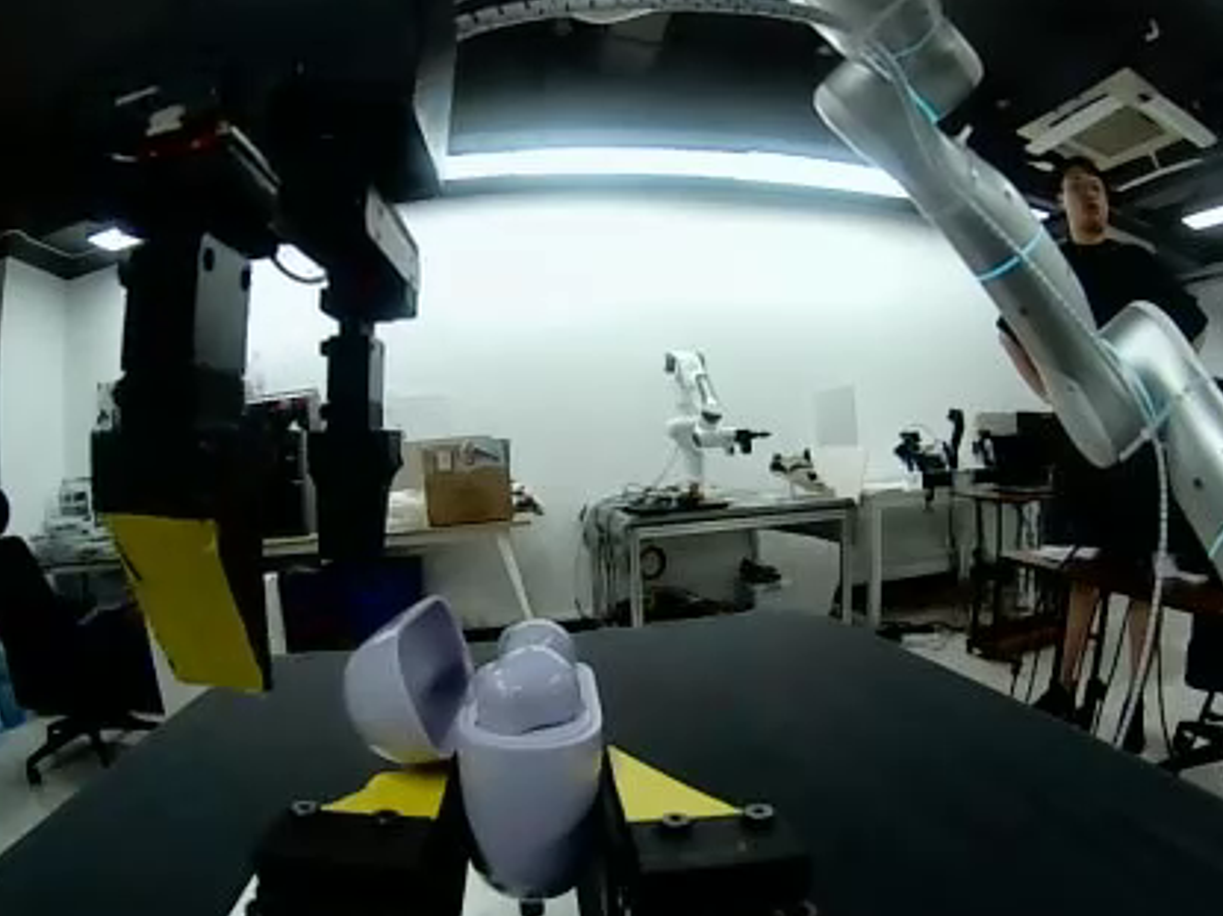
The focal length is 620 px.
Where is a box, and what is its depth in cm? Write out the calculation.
Position in the image: (461, 469)
Edges: (462, 440), (468, 522)
Size in the image = √((468 − 462)² + (522 − 440)²) = 82 px
Real size ≈ 33.2 cm
Distance = focal length × real size / size in the image = 620 × 33.2 / 82 = 251.0 cm
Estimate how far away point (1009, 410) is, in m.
3.144
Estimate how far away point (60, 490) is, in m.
2.859
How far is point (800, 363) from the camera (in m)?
3.120
